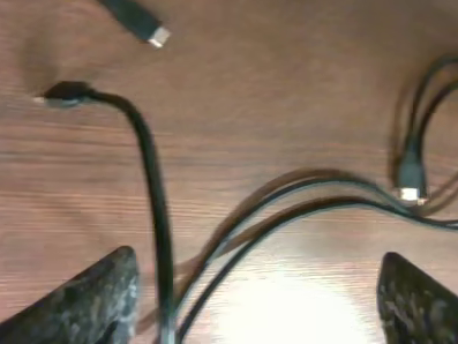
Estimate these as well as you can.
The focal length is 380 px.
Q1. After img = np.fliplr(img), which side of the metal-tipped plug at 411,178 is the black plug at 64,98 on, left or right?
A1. right

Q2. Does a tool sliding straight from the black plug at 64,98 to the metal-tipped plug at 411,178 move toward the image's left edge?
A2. no

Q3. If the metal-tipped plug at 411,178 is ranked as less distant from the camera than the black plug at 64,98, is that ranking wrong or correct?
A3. wrong

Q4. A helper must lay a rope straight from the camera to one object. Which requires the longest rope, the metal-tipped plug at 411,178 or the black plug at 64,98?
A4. the metal-tipped plug

